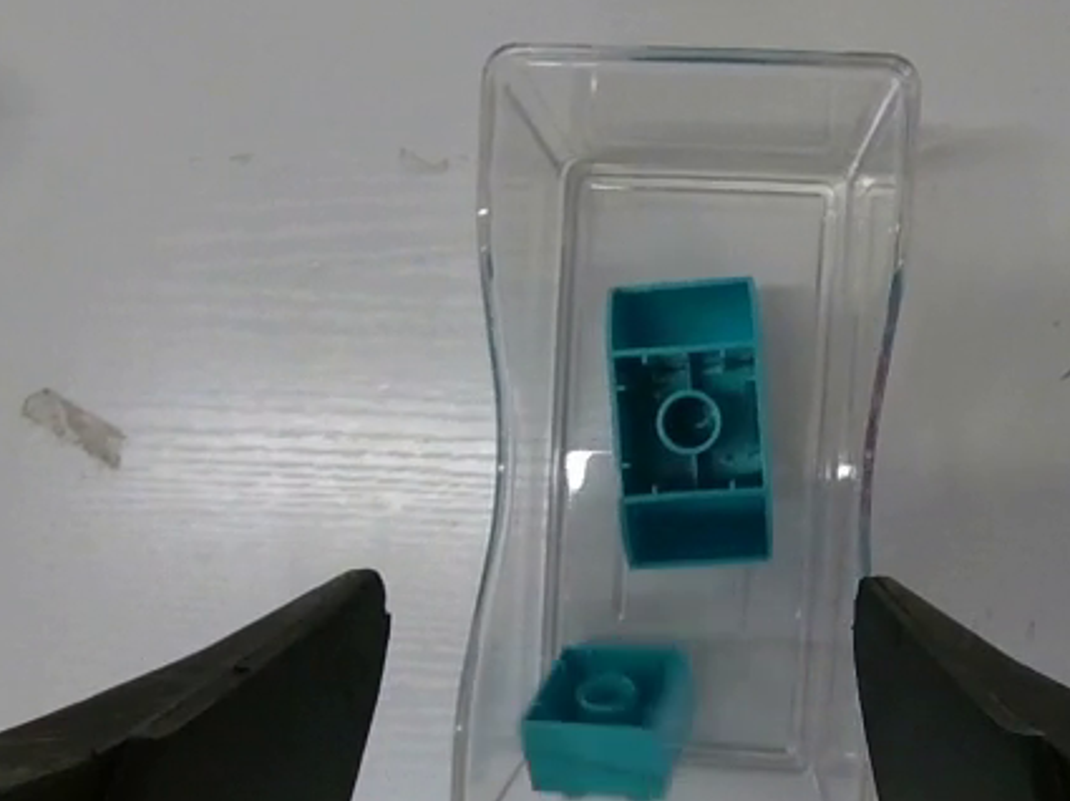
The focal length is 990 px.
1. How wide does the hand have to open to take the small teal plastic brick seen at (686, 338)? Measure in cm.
approx. 3.1cm
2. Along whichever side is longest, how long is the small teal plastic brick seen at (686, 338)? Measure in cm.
approx. 6.0cm
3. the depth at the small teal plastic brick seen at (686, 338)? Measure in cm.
approx. 20.6cm
